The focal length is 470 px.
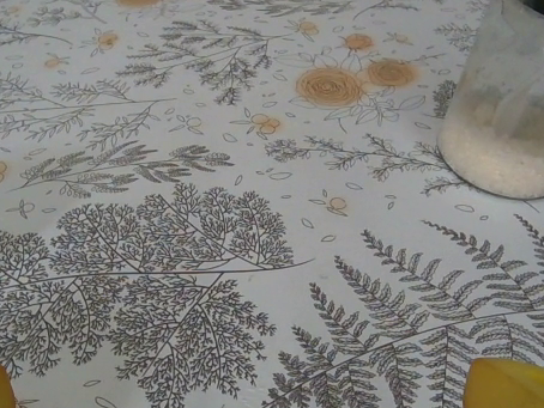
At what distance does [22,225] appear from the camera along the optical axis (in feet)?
0.688

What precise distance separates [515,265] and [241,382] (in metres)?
0.127

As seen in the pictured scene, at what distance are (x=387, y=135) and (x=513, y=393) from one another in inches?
7.52

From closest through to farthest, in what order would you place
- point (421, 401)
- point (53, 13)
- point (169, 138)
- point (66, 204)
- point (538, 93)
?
point (421, 401) → point (538, 93) → point (66, 204) → point (169, 138) → point (53, 13)

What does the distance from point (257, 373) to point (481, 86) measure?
158 mm

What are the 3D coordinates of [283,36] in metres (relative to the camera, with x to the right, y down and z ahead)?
(0.007, -0.116, 0.325)

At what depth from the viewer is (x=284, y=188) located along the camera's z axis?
231mm

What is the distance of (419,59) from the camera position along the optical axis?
31.1 cm

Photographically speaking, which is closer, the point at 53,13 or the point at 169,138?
the point at 169,138

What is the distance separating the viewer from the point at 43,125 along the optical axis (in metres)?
0.256

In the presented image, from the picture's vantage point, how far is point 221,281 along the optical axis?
0.195m

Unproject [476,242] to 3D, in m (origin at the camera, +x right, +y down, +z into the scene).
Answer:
(0.090, 0.017, 0.215)

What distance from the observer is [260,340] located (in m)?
0.179

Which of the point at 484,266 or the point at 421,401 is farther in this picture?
the point at 484,266

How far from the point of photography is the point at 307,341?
18.0cm

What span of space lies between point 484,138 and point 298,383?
13.9 centimetres

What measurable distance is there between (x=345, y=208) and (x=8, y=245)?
0.511 feet

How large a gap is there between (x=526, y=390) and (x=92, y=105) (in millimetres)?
256

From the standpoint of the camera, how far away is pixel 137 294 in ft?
0.620

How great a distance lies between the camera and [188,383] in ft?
0.547

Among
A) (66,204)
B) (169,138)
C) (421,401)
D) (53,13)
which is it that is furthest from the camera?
(53,13)

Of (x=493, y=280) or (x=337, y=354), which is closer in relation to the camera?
(x=337, y=354)

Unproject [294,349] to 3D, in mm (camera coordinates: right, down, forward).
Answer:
(8, 55, 178)
